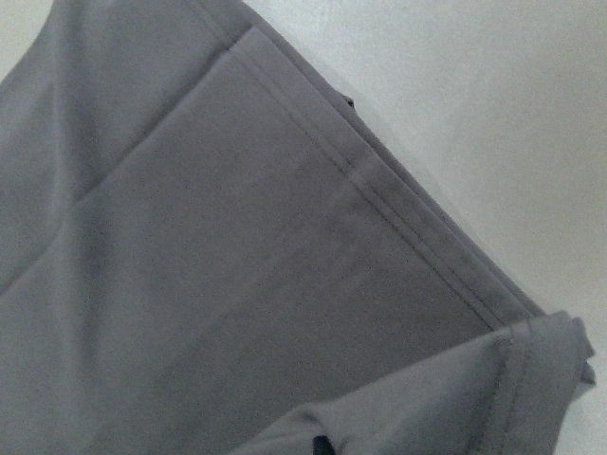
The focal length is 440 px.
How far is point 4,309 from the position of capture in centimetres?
27.9

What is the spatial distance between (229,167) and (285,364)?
0.381ft

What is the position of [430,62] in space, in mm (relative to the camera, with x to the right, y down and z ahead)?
(68, -89, 238)

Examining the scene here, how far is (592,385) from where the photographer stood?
0.732 ft

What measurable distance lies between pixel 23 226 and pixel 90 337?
3.28 inches

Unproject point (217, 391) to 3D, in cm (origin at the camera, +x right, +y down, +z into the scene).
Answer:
(-5.0, 9.5, 25.1)

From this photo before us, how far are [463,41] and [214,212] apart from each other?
166mm

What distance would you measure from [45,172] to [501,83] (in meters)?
0.273

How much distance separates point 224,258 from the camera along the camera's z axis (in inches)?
9.96

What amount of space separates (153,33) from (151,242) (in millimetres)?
124

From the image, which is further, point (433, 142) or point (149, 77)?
point (149, 77)

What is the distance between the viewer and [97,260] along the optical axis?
0.268 m

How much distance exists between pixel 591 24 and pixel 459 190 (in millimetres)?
108

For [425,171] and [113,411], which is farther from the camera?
[113,411]

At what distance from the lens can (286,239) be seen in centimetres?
24.7

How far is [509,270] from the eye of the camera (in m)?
0.230

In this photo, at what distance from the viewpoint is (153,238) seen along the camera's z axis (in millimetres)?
262

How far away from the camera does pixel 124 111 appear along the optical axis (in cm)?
26.4

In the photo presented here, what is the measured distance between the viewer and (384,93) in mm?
242

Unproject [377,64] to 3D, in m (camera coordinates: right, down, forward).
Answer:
(0.041, -0.089, 0.243)
